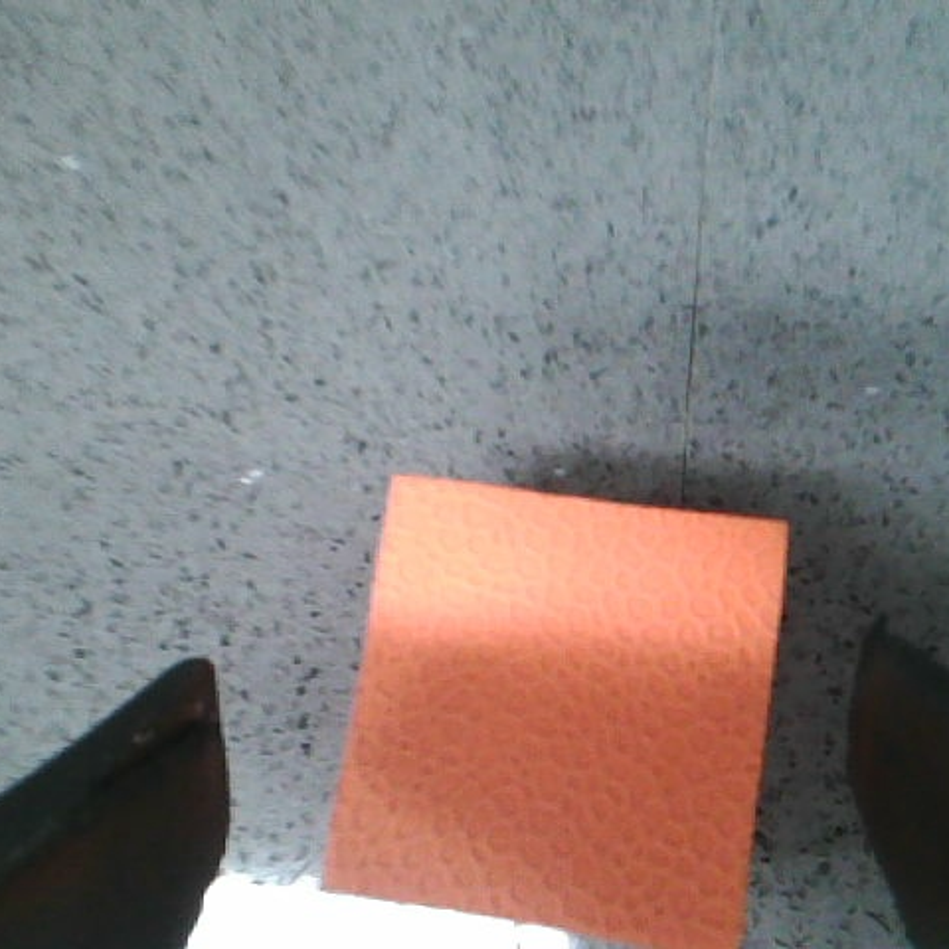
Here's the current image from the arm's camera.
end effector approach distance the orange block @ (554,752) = 17 mm.
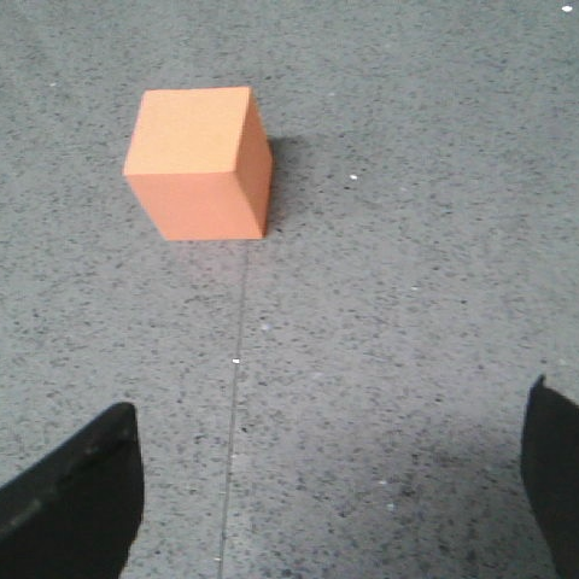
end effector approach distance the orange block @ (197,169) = 204 mm.
